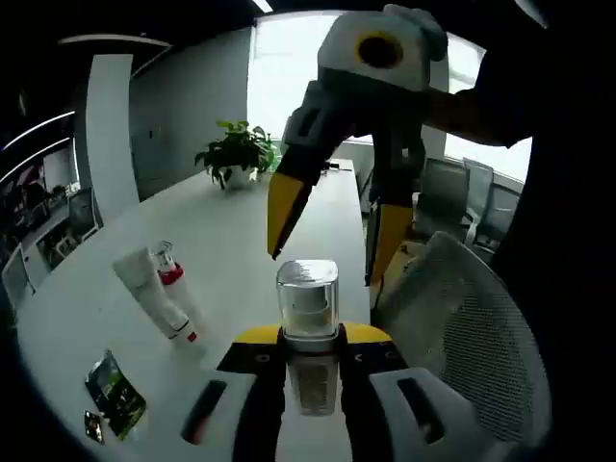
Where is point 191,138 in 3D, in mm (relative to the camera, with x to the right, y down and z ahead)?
(-1688, -1293, 2260)

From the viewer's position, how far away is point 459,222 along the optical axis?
1472mm

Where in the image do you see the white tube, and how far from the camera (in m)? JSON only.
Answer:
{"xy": [154, 294], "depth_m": 0.201}

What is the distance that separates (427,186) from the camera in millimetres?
1459

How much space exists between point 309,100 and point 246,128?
965 millimetres

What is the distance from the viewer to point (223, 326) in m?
0.30

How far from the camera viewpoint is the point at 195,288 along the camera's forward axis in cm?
37.6

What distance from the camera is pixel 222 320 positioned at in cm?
31.5

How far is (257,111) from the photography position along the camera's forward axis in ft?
6.93

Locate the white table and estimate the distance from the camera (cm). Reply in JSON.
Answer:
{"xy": [232, 231], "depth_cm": 59.3}

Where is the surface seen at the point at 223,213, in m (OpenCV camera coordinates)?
(-0.329, -0.065, 0.707)

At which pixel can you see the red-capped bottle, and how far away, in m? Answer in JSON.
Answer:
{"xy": [169, 269], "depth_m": 0.234}

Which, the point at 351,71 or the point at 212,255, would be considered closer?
the point at 351,71

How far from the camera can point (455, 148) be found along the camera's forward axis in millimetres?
1776

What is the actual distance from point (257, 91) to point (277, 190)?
257.7 cm

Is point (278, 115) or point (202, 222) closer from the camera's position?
point (202, 222)

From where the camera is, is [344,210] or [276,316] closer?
[276,316]

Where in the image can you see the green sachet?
(115, 393)

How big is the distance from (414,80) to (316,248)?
0.46m

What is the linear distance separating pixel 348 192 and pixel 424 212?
39.41 inches

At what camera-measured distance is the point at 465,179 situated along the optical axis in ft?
4.38

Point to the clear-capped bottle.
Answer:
(308, 300)
